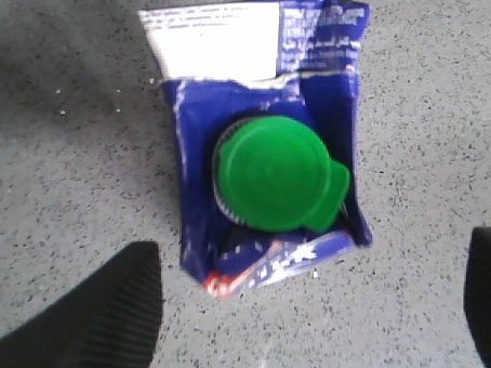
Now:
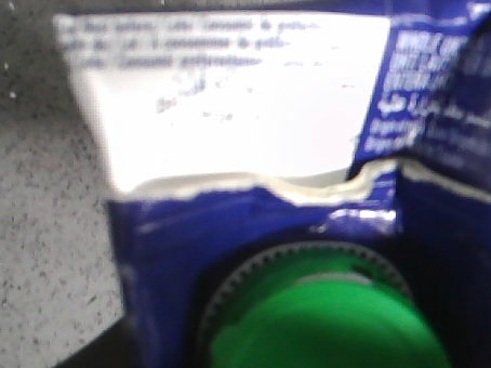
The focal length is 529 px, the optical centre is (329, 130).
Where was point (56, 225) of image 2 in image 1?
[92, 210]
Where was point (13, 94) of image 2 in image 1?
[62, 113]
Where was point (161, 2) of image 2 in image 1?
hidden
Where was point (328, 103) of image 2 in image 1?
[271, 47]
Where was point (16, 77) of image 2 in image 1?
[65, 100]
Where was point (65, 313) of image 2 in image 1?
hidden
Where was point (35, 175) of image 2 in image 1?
[77, 173]
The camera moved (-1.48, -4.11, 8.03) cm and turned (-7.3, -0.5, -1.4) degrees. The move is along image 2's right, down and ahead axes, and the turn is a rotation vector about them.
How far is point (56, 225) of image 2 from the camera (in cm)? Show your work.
In image 1: (92, 210)
Lens distortion: small
Corrected for the turn = (92, 210) rotated by (7.3, 0.5, 1.4) degrees = (99, 136)
Shift in y = 136 − 225 = -89 px
Pixels from centre = 136 − 130 = 6 px
Depth = (focal length × move down − pixels from centre × move ahead) / shift = (529 × (-4.11) − 6 × 8.03) / (-89) = (-2174.19 − 48.18) / (-89) = -2222.37 / (-89) = 25.0 cm
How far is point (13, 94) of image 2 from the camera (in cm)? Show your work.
In image 1: (62, 113)
Lens distortion: small
Corrected for the turn = (62, 113) rotated by (7.3, 0.5, 1.4) degrees = (66, 39)
Shift in y = 39 − 94 = -55 px
Pixels from centre = 39 − 130 = -91 px
Depth = (focal length × move down − pixels from centre × move ahead) / shift = (529 × (-4.11) − (-91) × 8.03) / (-55) = (-2174.19 − (-730.73)) / (-55) = -1443.46 / (-55) = 26.2 cm
